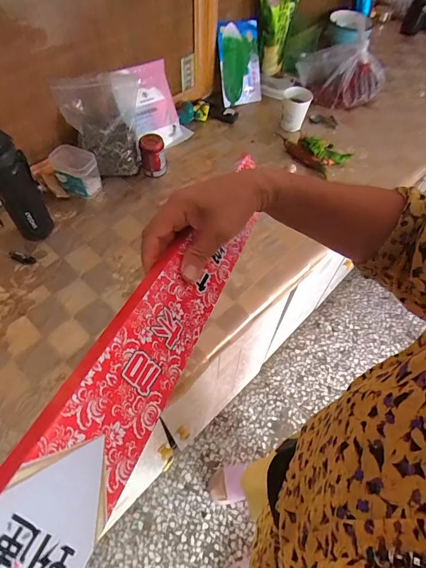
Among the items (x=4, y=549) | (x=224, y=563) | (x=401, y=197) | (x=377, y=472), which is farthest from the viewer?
(x=224, y=563)

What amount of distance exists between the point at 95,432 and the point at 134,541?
41.58 inches

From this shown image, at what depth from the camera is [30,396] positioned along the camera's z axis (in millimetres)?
535

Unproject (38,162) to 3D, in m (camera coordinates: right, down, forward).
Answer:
(-0.356, -0.248, 0.726)

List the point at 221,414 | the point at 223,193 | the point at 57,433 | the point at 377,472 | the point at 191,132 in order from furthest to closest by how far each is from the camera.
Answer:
the point at 221,414 → the point at 191,132 → the point at 223,193 → the point at 377,472 → the point at 57,433

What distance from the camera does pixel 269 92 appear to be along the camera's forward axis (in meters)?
1.018

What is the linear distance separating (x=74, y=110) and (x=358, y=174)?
661 millimetres

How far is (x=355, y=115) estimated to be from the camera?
0.998 metres

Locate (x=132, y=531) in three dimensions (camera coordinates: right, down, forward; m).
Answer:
(-0.236, 0.727, 1.044)

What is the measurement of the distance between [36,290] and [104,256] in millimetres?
133

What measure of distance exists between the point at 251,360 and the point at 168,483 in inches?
19.80

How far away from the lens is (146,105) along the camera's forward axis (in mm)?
779

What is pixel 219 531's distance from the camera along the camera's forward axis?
105.3cm

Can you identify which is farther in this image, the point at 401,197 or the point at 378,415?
the point at 401,197

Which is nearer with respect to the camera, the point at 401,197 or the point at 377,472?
the point at 377,472

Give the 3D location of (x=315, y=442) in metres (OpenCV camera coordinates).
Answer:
(0.089, 0.138, 0.311)

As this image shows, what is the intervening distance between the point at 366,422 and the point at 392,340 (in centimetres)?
134.7

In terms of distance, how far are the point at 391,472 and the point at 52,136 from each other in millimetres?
762

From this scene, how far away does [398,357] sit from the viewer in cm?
32.7

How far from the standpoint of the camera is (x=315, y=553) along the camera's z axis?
0.262 metres

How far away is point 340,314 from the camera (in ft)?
4.893

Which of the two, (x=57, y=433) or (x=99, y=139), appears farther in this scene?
(x=99, y=139)

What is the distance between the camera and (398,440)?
0.224 metres
